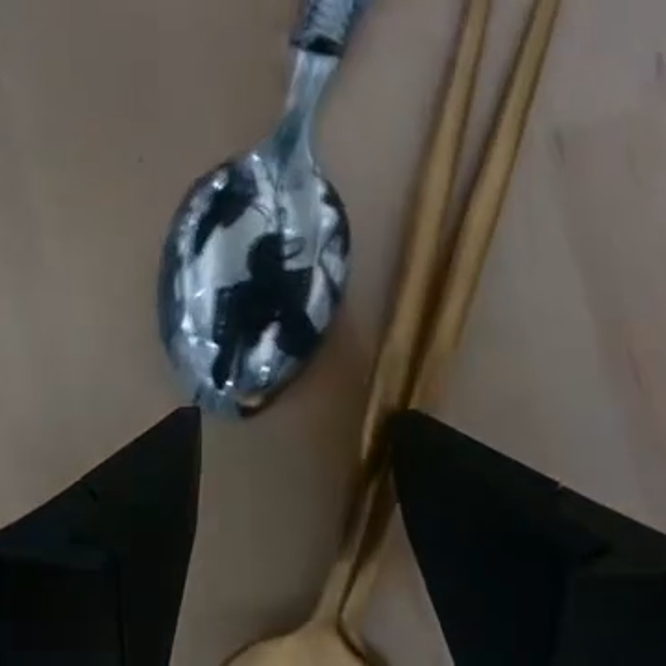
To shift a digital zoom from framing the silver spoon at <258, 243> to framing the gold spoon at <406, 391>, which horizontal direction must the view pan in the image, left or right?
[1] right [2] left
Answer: [1]
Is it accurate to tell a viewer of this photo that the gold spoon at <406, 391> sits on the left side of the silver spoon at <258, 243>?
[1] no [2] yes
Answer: [1]
